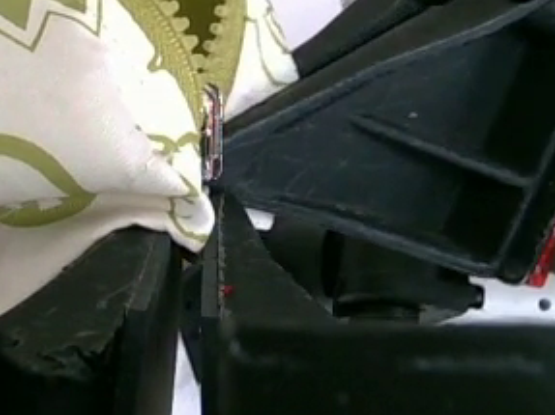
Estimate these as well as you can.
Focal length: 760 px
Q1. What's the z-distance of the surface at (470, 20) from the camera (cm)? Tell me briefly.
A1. 15.9 centimetres from the camera.

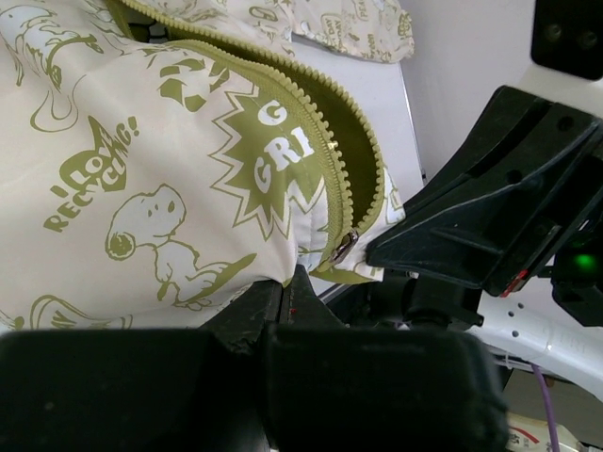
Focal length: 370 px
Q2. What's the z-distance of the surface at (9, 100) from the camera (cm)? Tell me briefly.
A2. 14.9 centimetres from the camera.

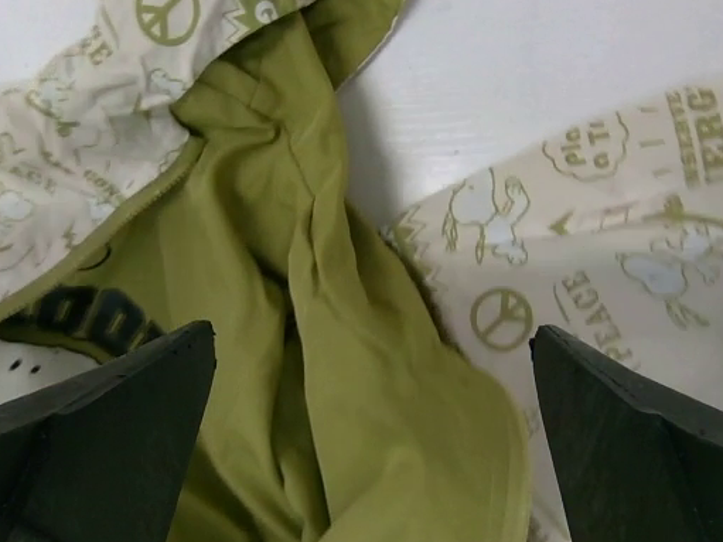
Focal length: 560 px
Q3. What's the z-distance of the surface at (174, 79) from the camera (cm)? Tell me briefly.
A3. 26.9 centimetres from the camera.

